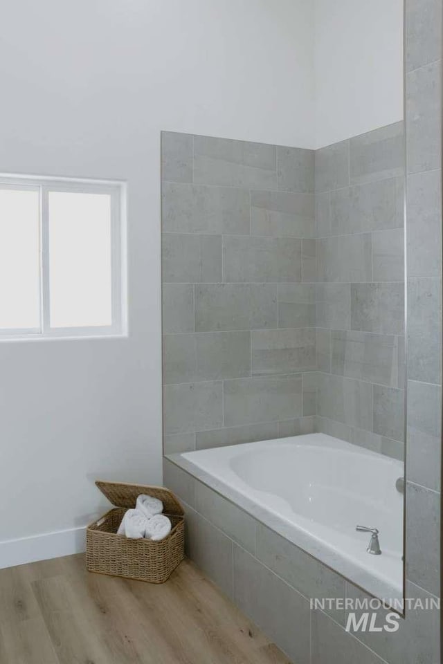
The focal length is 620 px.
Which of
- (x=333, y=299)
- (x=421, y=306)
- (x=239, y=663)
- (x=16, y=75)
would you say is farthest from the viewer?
(x=333, y=299)

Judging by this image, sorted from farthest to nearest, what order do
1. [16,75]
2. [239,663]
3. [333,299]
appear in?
[333,299] → [16,75] → [239,663]

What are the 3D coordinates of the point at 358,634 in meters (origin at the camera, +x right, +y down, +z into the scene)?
(0.41, 0.92, 1.89)

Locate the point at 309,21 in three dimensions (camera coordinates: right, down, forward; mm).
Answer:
(512, -1799, 3602)

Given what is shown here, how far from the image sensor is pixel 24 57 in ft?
9.48

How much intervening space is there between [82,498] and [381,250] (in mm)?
1960

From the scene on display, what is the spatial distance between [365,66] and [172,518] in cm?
251

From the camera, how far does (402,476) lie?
9.76 feet

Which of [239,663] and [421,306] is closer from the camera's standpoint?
[421,306]

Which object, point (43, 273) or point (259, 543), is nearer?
point (259, 543)

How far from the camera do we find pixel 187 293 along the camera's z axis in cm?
330

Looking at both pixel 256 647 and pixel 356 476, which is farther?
pixel 356 476

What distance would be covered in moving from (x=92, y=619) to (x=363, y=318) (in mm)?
1935

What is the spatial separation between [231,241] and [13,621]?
2089 mm

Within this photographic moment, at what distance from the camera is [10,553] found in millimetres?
2961

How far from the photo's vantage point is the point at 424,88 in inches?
63.6

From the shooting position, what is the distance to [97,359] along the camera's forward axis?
10.3 ft

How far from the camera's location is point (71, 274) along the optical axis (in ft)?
10.4

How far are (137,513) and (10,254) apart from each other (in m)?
1.39

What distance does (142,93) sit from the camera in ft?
10.4

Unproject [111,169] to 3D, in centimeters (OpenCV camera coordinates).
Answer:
(-55, -81, 310)

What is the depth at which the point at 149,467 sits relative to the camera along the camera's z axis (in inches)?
129

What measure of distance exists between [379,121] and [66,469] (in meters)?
2.35
